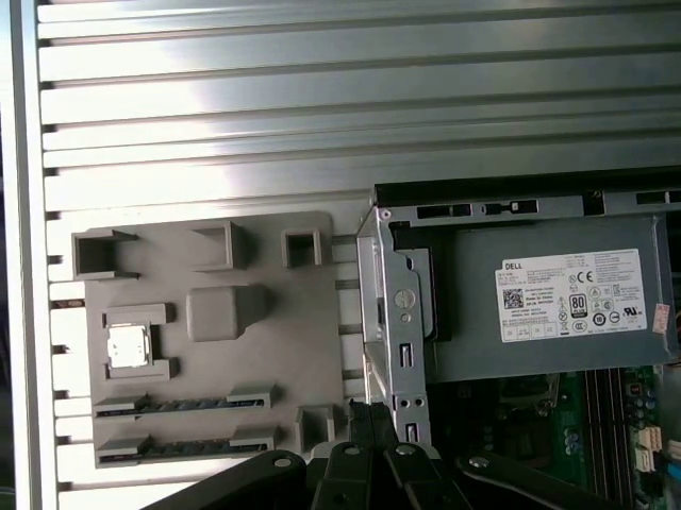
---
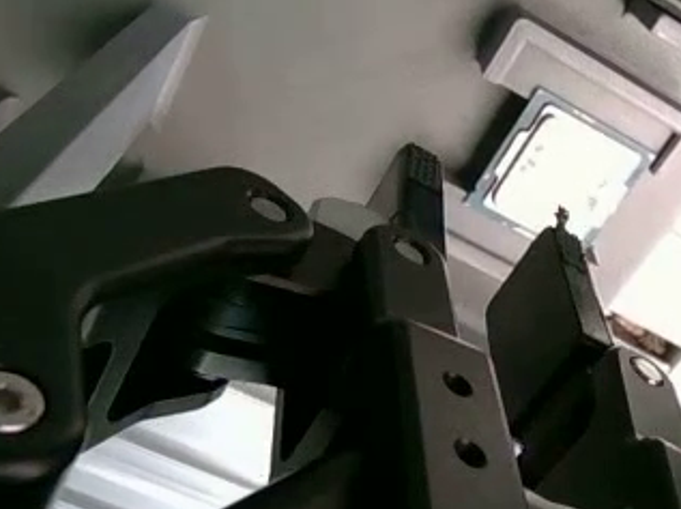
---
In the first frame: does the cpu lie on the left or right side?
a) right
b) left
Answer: b
